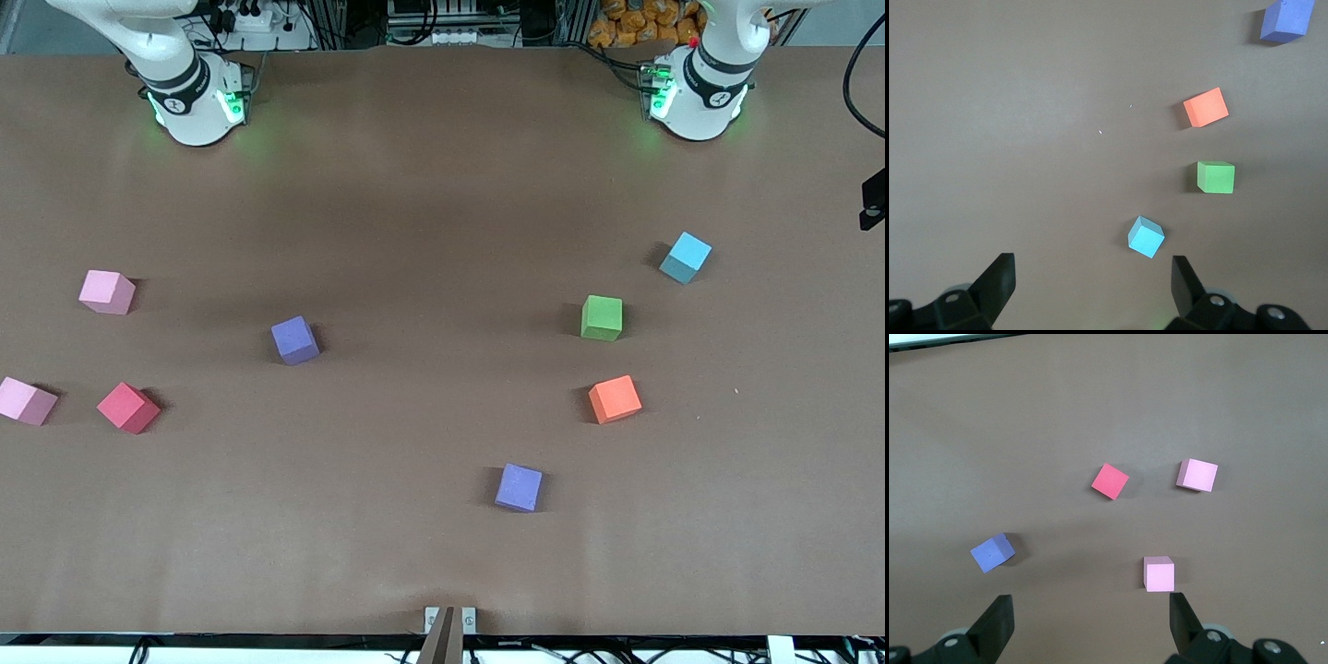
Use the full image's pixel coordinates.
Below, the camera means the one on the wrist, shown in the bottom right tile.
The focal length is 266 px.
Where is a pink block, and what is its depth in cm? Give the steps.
Location: (1159, 574)
Edges: (1158, 556), (1158, 591)
Apparent size = 591 - 556 = 35 px
Real size ≈ 8.0 cm
Distance = focal length · real size / apparent size = 266 · 8.0 / 35 = 60.8 cm
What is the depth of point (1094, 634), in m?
0.65
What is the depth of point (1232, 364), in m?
0.60
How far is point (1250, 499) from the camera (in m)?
0.63
